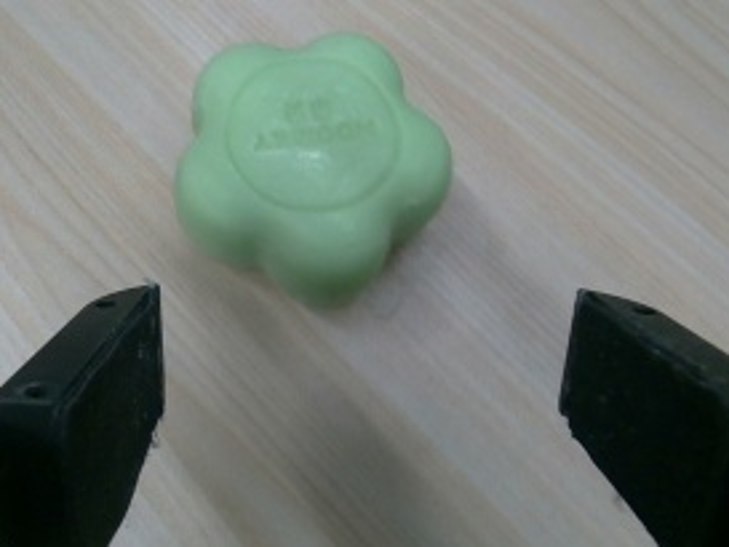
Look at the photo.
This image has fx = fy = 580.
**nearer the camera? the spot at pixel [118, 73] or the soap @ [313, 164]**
The soap @ [313, 164].

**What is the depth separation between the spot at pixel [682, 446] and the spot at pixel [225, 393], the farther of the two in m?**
Approximately 0.070 meters.

